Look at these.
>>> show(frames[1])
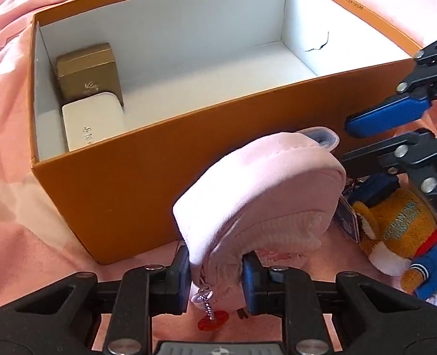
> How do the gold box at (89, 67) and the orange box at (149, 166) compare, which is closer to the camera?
The orange box.
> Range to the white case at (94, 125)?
253mm.
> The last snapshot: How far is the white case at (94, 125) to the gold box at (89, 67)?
62mm.
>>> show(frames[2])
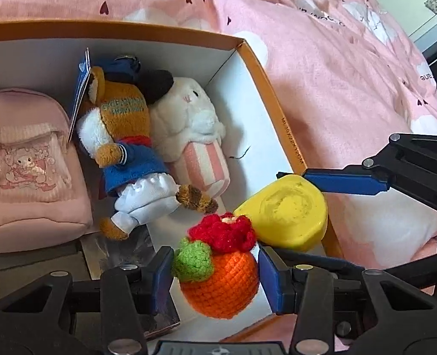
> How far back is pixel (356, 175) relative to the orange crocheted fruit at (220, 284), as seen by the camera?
54mm.
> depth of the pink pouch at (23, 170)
176mm.
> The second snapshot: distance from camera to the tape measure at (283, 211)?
189mm.
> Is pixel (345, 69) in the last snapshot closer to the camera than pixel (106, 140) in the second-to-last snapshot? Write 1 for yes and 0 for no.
0
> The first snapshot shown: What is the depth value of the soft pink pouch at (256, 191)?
104mm.
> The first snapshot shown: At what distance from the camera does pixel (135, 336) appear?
64mm.
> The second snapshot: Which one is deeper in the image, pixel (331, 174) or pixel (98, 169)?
Pixel (98, 169).
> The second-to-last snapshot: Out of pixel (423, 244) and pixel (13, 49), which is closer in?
Pixel (423, 244).
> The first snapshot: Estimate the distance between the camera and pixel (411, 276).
161mm.
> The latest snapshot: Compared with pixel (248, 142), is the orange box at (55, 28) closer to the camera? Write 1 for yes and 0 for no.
1
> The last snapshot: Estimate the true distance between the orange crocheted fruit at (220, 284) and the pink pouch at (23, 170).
141mm.
